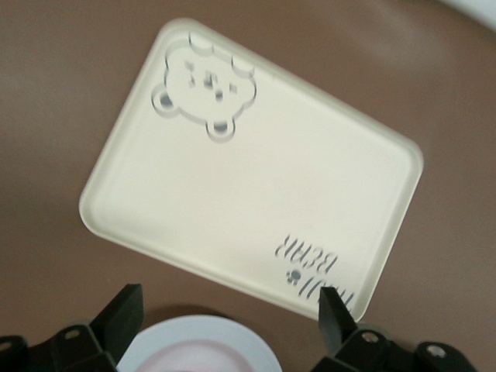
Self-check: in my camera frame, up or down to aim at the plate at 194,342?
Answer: Down.
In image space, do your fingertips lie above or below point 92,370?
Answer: Above.
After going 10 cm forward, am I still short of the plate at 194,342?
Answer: Yep.
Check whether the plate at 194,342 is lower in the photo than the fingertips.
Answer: Yep.
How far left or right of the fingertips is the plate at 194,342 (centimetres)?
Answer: 5.5 cm to the left.
